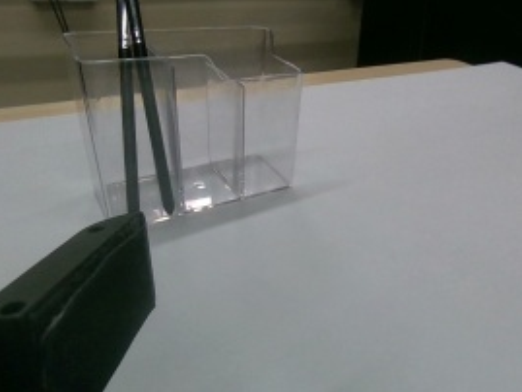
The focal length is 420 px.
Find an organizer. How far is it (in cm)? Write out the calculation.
Position in the image: (226, 86)
Opposite edges: (83, 128), (298, 121)
Size in the image = sqrt((298 - 83)^2 + (128 - 121)^2) = 215 px
Actual size: about 12.7 cm
Distance = focal length * actual size / size in the image = 420 * 12.7 / 215 = 24.8 cm
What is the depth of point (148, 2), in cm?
134.6
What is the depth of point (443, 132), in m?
0.425
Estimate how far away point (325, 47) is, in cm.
182.8
